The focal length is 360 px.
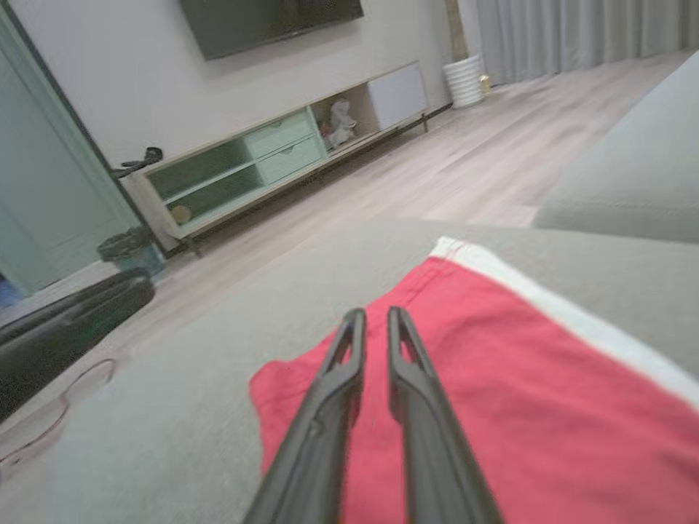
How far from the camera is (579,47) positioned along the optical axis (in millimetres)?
3003

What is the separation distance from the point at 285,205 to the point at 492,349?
230.7 cm

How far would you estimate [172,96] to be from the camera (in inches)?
83.04

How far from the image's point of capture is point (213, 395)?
0.956 ft

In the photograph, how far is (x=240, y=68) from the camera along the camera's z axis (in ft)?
7.566

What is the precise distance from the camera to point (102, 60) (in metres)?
1.907

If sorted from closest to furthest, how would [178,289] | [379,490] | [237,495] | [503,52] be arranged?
1. [379,490]
2. [237,495]
3. [178,289]
4. [503,52]

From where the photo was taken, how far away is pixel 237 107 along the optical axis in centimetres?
232.0

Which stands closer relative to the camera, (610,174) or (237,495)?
(237,495)

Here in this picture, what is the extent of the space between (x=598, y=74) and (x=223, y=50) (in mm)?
2624

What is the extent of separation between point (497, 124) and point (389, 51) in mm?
1160

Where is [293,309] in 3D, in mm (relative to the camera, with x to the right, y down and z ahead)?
(-56, 49, 365)

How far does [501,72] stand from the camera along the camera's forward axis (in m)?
3.610

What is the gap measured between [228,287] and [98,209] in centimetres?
155.1

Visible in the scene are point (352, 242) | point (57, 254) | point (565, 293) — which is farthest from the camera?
point (57, 254)

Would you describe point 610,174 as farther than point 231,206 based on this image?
No

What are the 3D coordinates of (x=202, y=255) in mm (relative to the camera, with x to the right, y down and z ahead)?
(-815, -35, 2062)

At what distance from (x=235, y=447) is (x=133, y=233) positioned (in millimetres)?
2056

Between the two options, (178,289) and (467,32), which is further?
(467,32)

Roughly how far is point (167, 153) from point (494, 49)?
320.0 cm

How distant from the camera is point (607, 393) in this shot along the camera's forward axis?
0.119 m

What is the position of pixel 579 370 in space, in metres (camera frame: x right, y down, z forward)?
(0.089, 0.042, 0.129)

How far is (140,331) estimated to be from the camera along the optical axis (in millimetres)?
1473
